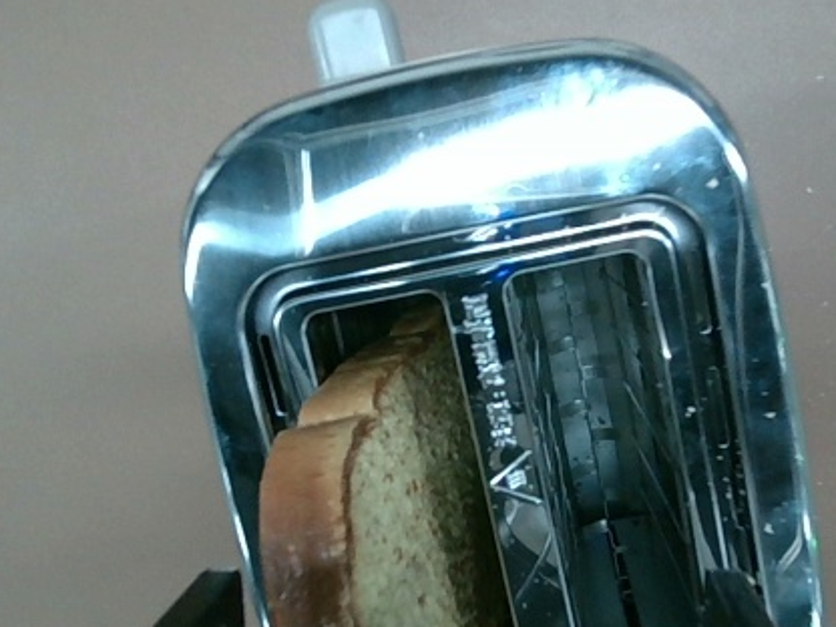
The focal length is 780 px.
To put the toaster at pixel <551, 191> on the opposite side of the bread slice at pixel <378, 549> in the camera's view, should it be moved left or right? left
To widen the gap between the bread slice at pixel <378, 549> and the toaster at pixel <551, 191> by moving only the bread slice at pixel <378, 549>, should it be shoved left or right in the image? left
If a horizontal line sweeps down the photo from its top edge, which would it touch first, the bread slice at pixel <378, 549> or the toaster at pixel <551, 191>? the toaster
